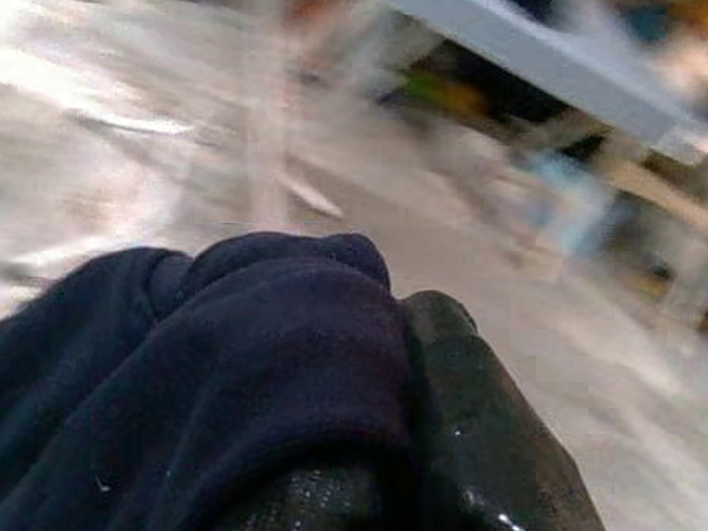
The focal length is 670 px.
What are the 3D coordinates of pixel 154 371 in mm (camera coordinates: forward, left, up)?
(76, 23, -12)

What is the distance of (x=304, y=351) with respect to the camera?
64 mm

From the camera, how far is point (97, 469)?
7.9 centimetres

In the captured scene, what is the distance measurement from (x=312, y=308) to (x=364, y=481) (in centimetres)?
2.0

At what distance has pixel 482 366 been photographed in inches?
2.76

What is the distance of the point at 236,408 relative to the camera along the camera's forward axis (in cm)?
6.1

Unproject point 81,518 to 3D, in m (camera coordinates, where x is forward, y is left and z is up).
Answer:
(0.079, 0.034, -0.031)

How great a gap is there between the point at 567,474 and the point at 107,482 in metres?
0.053

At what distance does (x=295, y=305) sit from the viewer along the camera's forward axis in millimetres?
70

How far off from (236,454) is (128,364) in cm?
3.0

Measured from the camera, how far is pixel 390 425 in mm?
62

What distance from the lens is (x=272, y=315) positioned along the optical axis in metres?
0.069

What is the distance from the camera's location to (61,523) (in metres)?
0.080

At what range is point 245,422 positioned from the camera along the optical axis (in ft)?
0.193

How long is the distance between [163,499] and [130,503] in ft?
0.055

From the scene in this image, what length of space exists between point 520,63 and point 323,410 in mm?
683

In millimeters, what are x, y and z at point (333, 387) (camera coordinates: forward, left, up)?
(61, 2, -11)
